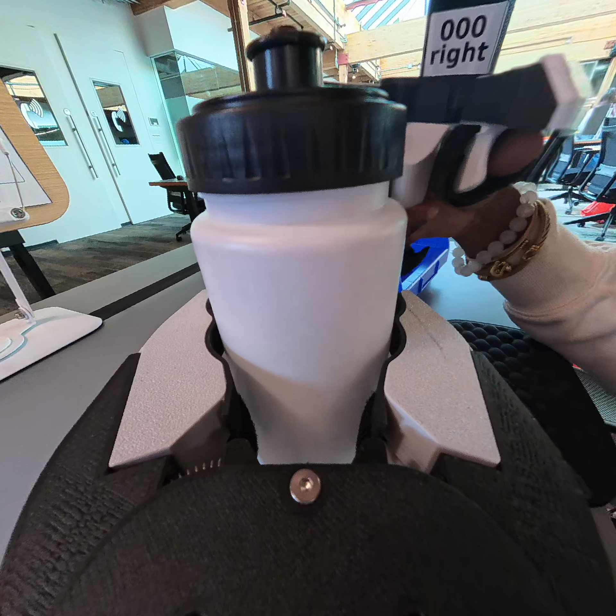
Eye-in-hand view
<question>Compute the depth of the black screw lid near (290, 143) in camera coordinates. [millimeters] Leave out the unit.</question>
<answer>53</answer>
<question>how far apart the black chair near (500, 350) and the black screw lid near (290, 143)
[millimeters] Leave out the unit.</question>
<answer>295</answer>
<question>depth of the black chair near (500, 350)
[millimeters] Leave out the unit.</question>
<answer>260</answer>
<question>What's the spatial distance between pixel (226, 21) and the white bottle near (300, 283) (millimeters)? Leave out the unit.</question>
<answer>7262</answer>
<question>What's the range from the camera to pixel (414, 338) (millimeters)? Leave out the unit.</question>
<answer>91</answer>
